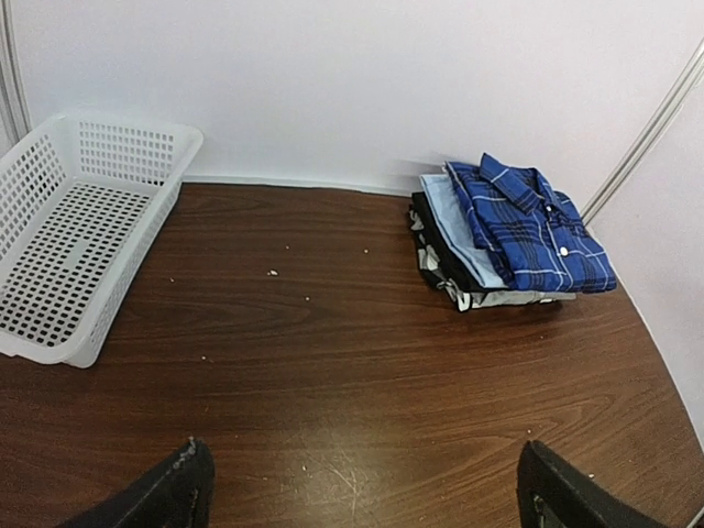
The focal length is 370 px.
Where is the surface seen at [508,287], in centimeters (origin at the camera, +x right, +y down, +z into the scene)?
(18.4, 1.5, 43.7)

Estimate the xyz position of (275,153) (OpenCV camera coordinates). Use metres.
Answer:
(-0.134, -0.190, 0.547)

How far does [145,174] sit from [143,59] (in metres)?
0.164

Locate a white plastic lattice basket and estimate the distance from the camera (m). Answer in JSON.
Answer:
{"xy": [132, 149], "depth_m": 0.431}

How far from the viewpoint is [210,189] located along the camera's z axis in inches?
20.26

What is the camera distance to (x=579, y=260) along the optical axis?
1.537 feet

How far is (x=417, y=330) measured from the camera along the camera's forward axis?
46.1cm

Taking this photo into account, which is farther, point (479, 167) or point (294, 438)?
point (479, 167)

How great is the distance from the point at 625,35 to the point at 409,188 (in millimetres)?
519

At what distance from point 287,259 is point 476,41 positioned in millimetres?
423

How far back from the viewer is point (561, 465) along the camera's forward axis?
0.240 ft

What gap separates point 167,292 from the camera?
39.2 cm

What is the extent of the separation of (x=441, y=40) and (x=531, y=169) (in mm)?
272

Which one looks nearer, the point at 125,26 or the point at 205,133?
the point at 125,26

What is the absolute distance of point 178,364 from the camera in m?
0.345

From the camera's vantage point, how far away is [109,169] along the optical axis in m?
0.446

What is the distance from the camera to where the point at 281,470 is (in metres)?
0.311

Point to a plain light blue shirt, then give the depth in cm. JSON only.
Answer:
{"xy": [446, 219], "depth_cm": 50.7}

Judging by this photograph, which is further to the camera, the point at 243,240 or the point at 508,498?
the point at 243,240
